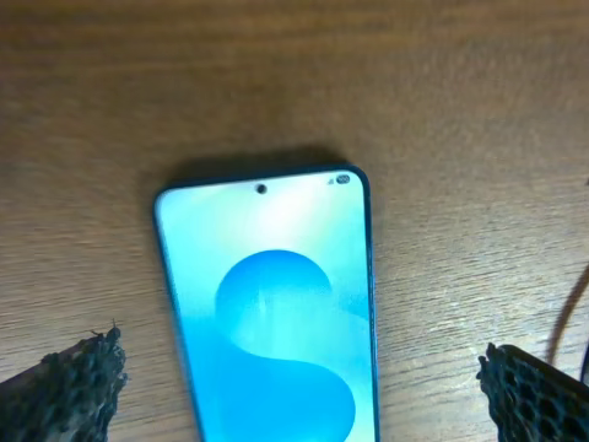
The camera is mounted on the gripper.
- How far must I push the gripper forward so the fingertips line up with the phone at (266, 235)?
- Approx. 0.052 m.
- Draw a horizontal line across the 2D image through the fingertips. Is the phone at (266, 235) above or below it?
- Above.
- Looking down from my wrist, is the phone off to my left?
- Yes.
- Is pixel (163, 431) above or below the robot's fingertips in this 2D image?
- Below.
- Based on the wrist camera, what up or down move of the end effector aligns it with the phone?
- Up 0.007 m.
